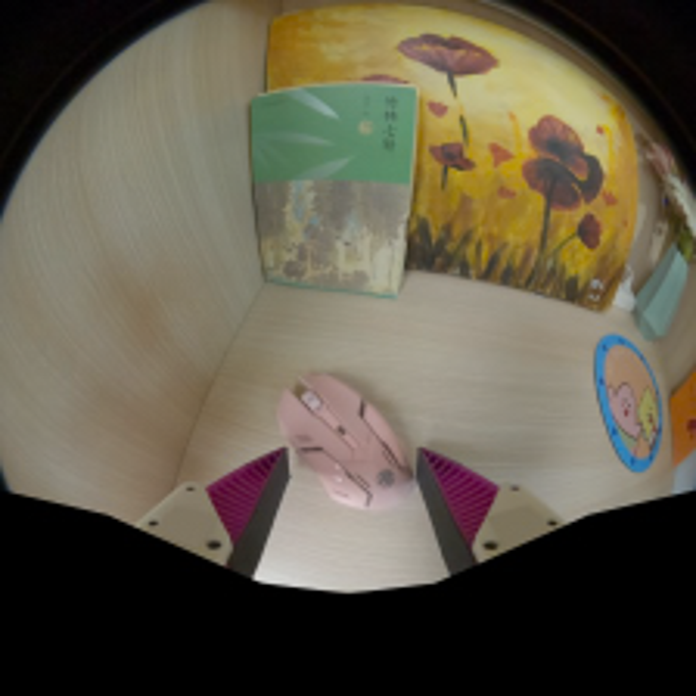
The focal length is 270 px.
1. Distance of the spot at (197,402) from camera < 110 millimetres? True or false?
False
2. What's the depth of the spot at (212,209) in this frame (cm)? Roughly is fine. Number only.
20
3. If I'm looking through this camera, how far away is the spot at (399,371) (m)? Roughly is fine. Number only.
0.25
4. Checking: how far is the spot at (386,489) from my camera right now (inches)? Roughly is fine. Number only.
6
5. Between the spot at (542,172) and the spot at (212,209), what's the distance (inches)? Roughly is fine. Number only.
14
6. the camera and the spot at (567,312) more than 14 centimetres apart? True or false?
True
